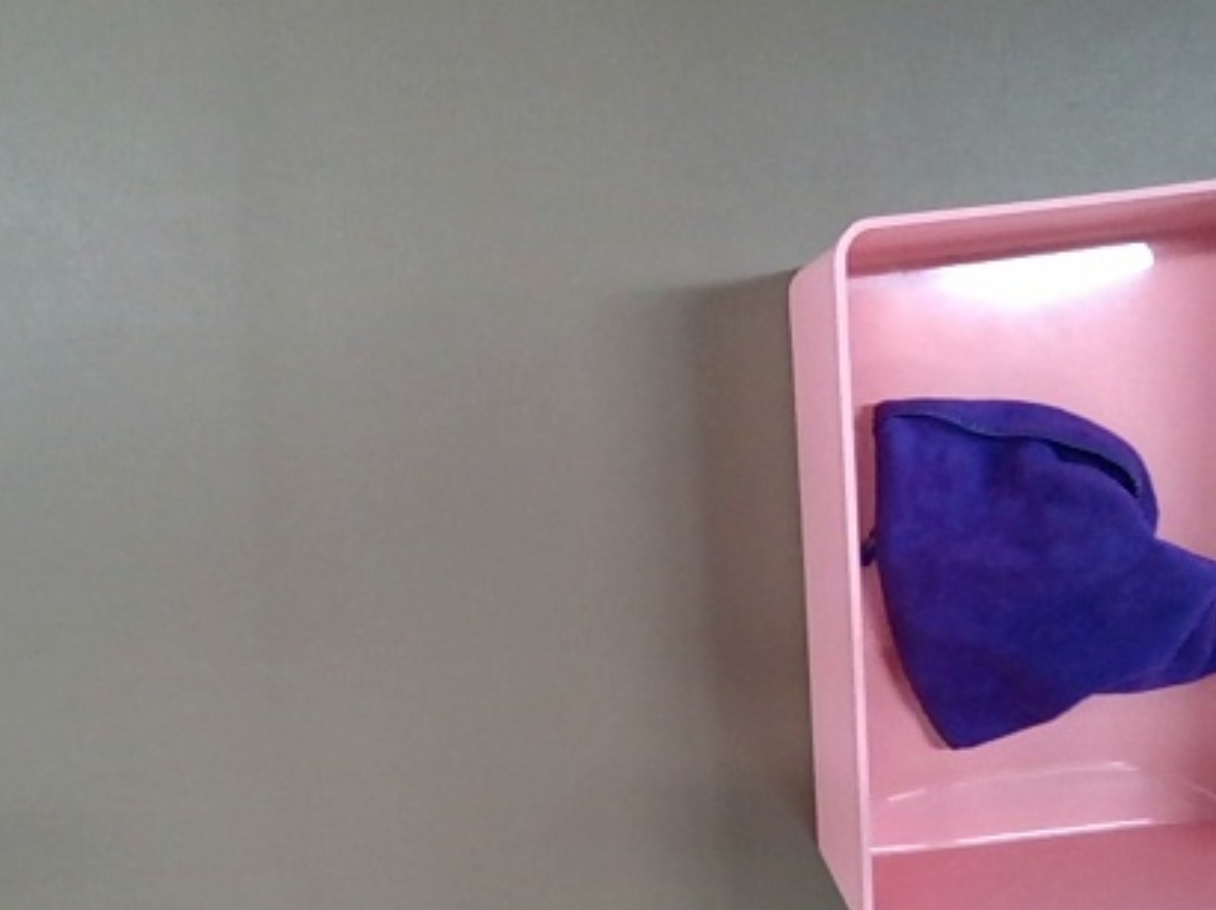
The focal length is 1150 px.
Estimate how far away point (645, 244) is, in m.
0.54
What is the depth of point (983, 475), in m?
0.54
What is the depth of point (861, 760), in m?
0.49
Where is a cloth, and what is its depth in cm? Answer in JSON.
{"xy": [1036, 567], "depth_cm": 51.8}
